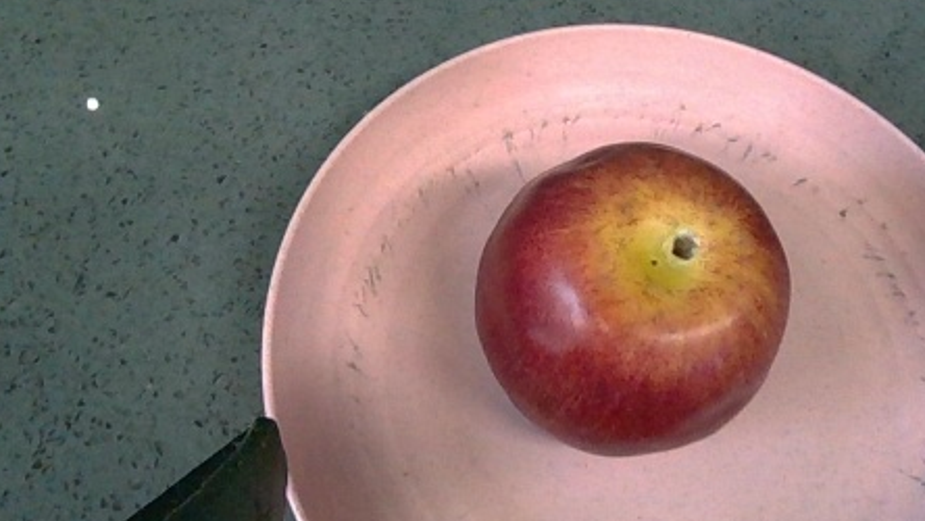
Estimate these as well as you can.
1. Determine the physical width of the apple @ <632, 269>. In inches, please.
3.0 in
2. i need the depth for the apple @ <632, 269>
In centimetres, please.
18.5 cm
